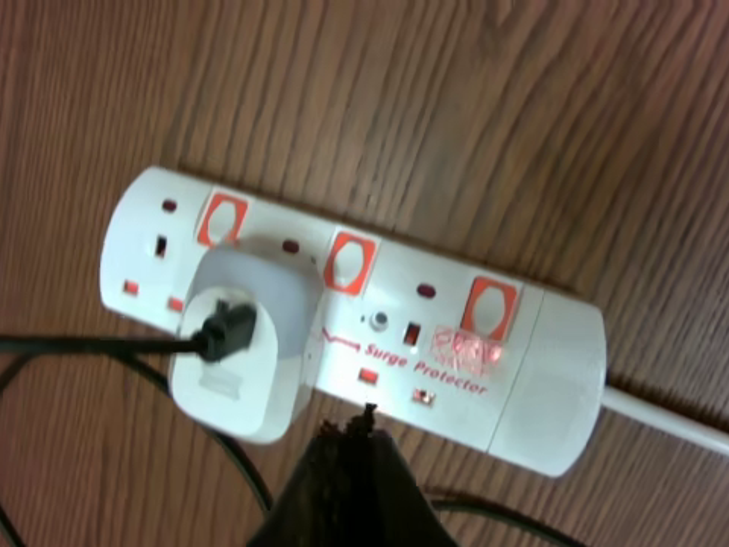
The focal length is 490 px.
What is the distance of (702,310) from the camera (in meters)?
0.182

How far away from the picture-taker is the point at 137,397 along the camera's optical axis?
24.7cm

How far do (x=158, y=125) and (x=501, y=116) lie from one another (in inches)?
5.79

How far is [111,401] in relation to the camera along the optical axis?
0.251 m

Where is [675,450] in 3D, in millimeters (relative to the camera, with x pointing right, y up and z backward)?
(122, -69, -192)

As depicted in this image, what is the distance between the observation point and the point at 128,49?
215mm

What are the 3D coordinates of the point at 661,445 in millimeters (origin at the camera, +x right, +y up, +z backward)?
(117, -68, -193)

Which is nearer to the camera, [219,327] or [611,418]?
[219,327]

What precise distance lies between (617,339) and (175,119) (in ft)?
0.674

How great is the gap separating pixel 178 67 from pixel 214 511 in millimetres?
212

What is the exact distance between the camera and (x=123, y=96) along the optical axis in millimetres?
219

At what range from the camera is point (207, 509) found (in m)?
0.249

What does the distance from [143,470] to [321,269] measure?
158 millimetres

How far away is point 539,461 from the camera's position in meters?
0.180

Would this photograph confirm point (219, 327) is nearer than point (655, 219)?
Yes

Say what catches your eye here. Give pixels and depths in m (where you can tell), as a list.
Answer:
- white plug (234, 357)
- socket (383, 328): 0.184 m
- red lamp (467, 353): 0.178 m

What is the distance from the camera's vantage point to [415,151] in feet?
0.639

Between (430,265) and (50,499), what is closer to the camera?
(430,265)
